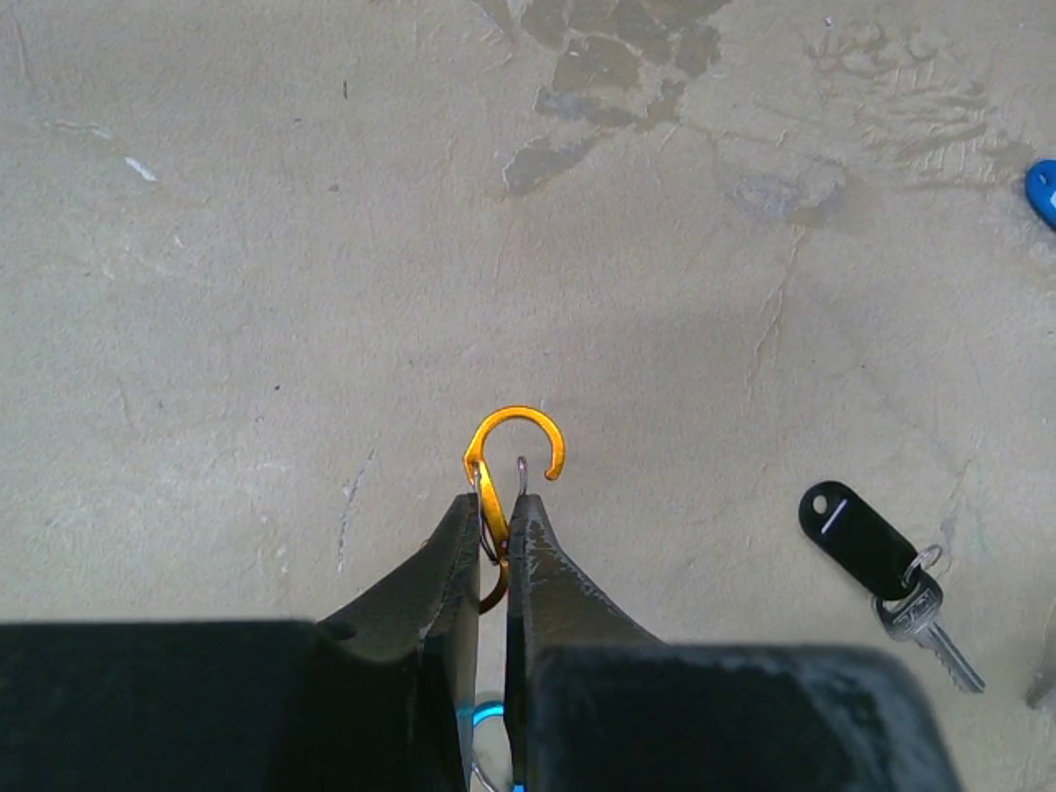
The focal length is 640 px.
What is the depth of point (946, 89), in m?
0.233
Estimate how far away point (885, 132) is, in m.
0.228
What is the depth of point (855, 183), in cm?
22.4
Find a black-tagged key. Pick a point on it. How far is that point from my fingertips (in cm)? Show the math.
Where the fingertips would meet: at (500, 509), depth ≈ 14.8 cm
Black-tagged key: at (837, 520), depth ≈ 21.4 cm
Ahead = object depth - fingertip depth = 21.4 - 14.8 = 6.6 cm
Right of the fingertips ≈ 10.9 cm
Down from the fingertips ≈ 1.5 cm
Total distance = sqrt(ahead^2 + right^2 + down^2) = sqrt(6.6^2 + 10.9^2 + 1.5^2) = 12.8 cm
